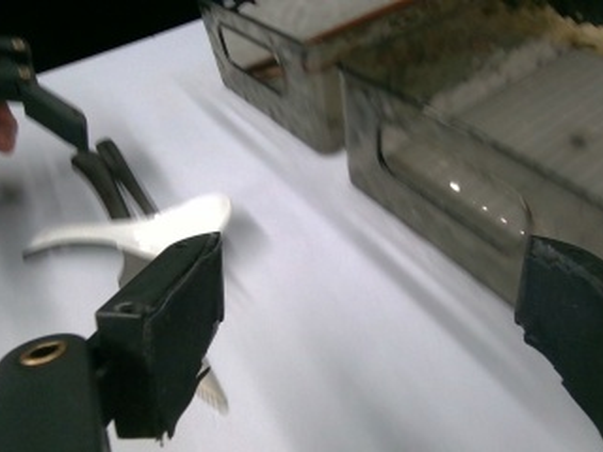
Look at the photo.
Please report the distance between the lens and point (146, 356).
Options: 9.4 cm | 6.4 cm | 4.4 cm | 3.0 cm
6.4 cm
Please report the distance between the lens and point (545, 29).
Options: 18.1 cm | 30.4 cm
30.4 cm
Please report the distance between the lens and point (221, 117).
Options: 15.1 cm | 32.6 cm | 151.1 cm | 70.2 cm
32.6 cm
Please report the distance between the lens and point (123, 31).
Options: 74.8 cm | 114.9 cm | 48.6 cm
48.6 cm
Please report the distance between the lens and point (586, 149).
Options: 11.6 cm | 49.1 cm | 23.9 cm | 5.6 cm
23.9 cm
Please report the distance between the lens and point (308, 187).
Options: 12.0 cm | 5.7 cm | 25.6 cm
25.6 cm
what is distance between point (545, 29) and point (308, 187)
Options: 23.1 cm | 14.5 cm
23.1 cm
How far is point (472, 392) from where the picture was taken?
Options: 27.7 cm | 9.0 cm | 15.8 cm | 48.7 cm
15.8 cm
